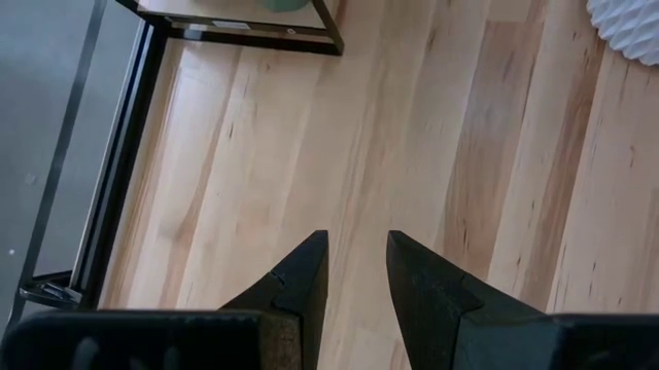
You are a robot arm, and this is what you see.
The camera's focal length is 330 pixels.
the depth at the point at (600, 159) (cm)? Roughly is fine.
25
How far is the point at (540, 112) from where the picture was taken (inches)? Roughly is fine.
10
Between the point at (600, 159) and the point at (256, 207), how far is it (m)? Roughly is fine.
0.28
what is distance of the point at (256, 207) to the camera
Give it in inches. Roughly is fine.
12
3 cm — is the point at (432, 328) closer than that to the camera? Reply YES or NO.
NO
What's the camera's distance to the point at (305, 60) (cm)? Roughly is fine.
32
